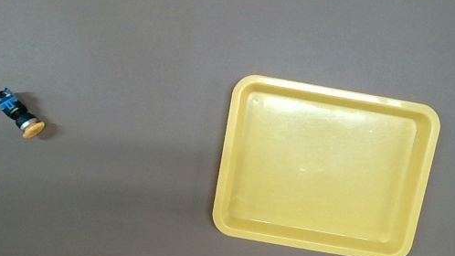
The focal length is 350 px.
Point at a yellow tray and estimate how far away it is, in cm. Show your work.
Position in the image: (325, 169)
Opposite edges: (223, 151), (424, 187)
Size in the image = sqrt((424 - 223)^2 + (187 - 151)^2) = 204 px
Physical size: about 32.7 cm
Distance from the camera = focal length * physical size / size in the image = 350 * 32.7 / 204 = 56.1 cm
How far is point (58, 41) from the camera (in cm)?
57.5
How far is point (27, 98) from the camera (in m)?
0.587
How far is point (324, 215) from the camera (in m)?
0.600
